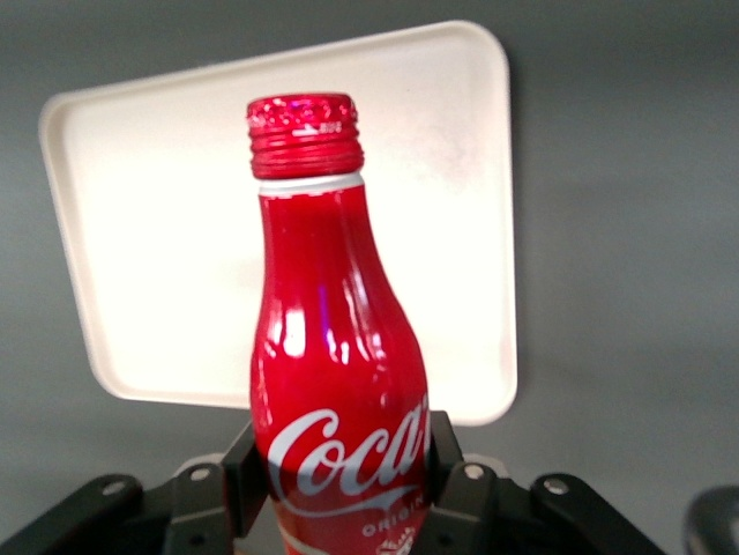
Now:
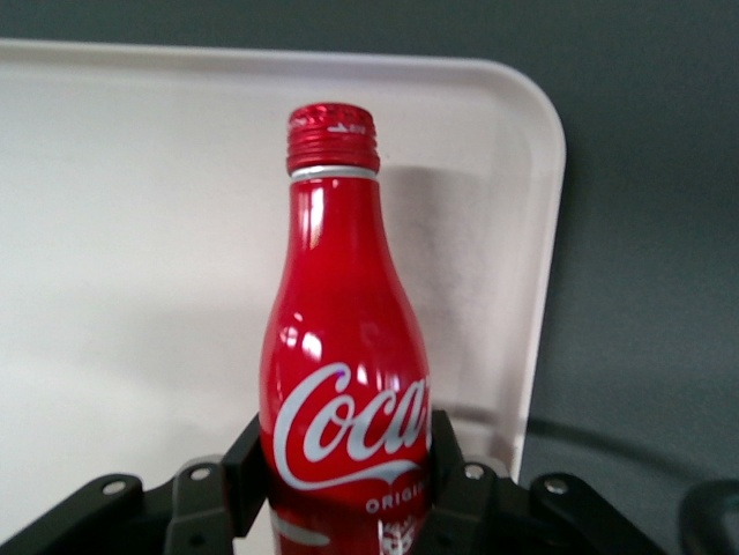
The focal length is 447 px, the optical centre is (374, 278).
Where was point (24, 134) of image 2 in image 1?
[174, 130]
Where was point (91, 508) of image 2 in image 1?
on the gripper
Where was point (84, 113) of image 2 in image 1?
[206, 107]
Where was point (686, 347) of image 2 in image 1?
[597, 162]
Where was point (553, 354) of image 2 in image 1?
[522, 185]
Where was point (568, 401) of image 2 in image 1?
[535, 210]
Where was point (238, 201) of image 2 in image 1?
hidden
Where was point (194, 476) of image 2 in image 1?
on the gripper
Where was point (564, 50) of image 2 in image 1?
out of view
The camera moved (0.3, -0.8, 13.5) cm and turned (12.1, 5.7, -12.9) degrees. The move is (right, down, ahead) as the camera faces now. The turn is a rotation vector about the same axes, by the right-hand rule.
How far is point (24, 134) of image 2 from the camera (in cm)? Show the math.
Same point in image 1: (174, 130)
Lens distortion: small
With the camera's turn undone = (174, 130) rotated by (-12.1, -5.7, 12.9) degrees = (160, 180)
Shift in x = 160 - 24 = 136 px
Pixels from centre = 160 - 374 = -214 px
Depth = (focal length * move right - pixels from centre * move ahead) / shift = (447 * 0.3 - (-214) * 13.5) / 136 = (134.1 - (-2889)) / 136 = 3023.1 / 136 = 22.2 cm
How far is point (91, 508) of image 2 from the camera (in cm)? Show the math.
Same point in image 1: it moves with the camera, so can't triangulate
Estimated depth: about 9.3 cm
